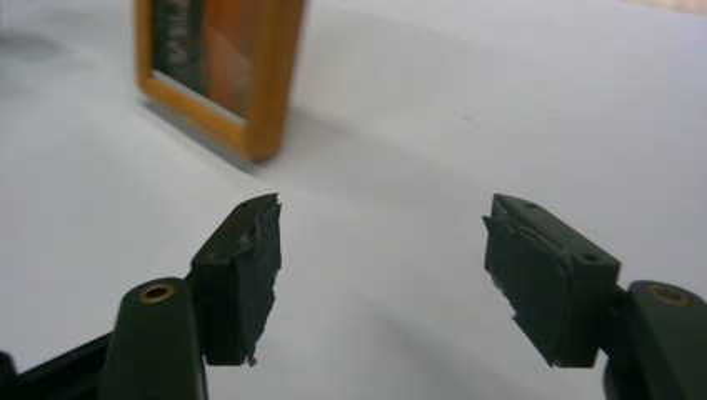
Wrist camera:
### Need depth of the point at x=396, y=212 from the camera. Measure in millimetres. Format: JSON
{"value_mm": 181}

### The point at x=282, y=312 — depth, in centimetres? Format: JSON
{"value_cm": 15.0}

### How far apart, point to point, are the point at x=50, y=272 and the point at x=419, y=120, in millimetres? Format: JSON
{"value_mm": 207}

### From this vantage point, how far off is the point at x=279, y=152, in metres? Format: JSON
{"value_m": 0.211}

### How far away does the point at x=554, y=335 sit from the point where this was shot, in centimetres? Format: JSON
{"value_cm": 7.0}

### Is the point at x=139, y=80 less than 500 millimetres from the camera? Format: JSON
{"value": true}

